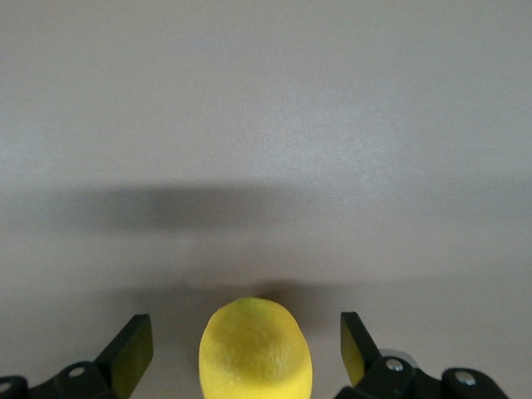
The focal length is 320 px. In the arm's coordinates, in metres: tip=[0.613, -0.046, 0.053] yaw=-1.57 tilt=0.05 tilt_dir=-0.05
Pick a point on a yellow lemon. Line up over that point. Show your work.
Yellow lemon: pixel (255, 353)
Going straight down, the gripper lands at: (248, 308)
Error right in the picture ≈ 0.004 m
Error up in the picture ≈ -0.016 m
Picture right, in the arm's axes = (cos(yaw), sin(yaw)) = (cos(-1.57), sin(-1.57)) = (0.001, -1.000)
Picture up, in the arm's axes = (-sin(yaw), cos(yaw)) = (1.000, 0.001)
Move = error right * picture right + error up * picture up = 0.004 * (0.001, -1.000) + (-0.016) * (1.000, 0.001) = (-0.016, -0.004) m
Target = tip + move = (0.613, -0.046) + (-0.016, -0.004) = (0.597, -0.050) m
Distance to move = sqrt((-0.016)^2 + (-0.004)^2) = 0.016 m
Lined up to begin with (within 0.02 m)? 0.016 < 0.02, so yes
